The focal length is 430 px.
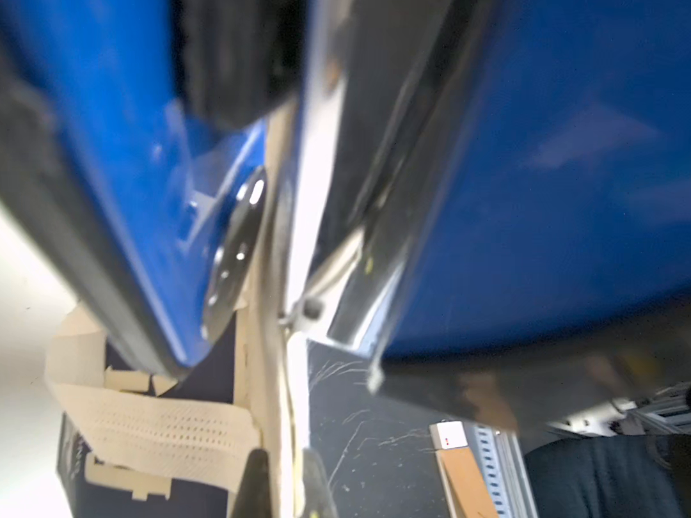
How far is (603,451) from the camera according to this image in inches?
34.77

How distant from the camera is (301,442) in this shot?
3.41 inches

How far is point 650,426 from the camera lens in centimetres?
88.3

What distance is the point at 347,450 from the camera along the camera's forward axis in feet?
1.711

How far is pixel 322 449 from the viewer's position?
0.497 m

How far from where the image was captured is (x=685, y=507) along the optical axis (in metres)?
0.812

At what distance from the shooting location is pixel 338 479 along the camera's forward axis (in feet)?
1.629
